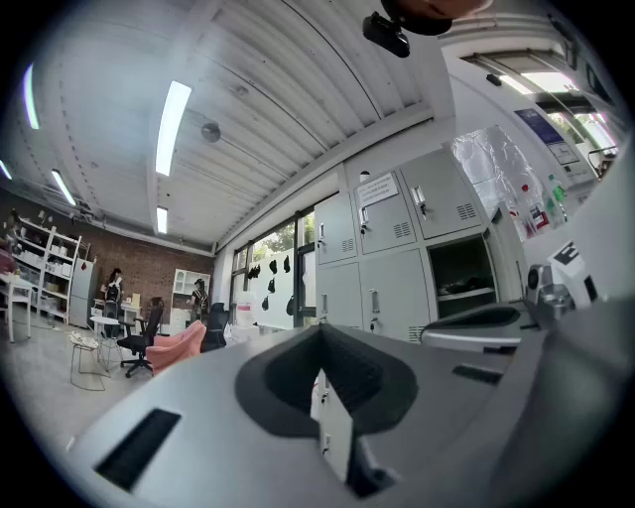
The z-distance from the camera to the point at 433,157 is 56 cm.
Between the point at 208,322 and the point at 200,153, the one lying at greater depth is the point at 208,322.
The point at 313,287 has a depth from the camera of 186 cm.
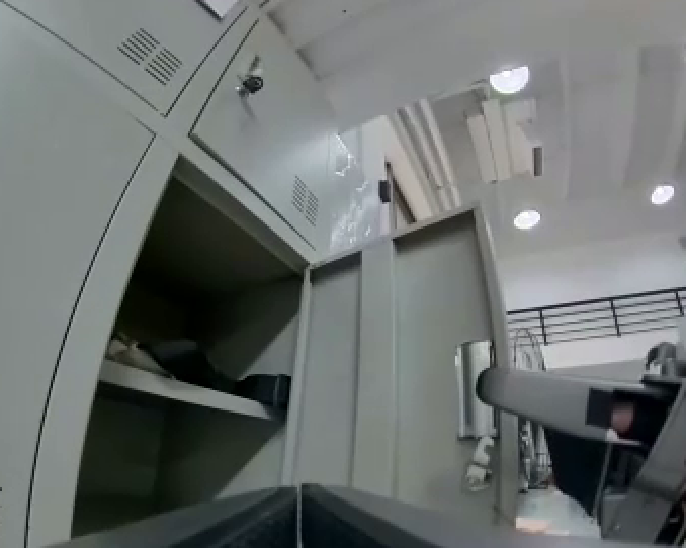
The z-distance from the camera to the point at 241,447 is 40 cm.
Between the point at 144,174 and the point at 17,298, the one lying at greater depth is the point at 144,174.
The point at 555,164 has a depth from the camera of 435 cm.
